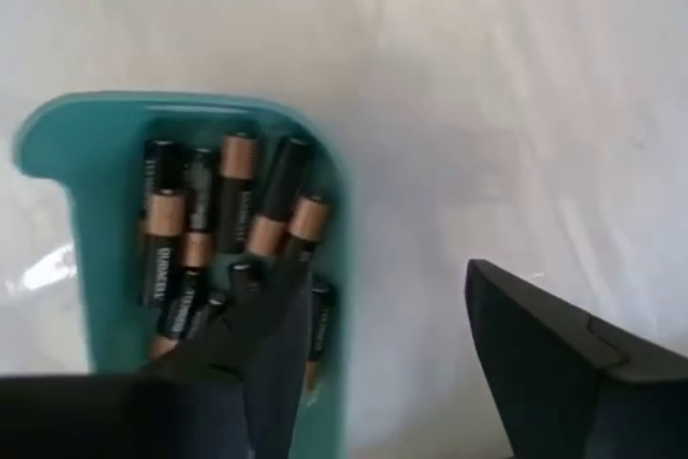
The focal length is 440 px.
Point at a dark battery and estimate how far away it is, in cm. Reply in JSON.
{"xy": [238, 143], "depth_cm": 16.7}
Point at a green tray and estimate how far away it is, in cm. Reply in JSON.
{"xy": [84, 132], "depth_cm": 14.5}
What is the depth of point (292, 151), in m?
0.166
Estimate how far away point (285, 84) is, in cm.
17.6
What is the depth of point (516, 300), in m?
0.081
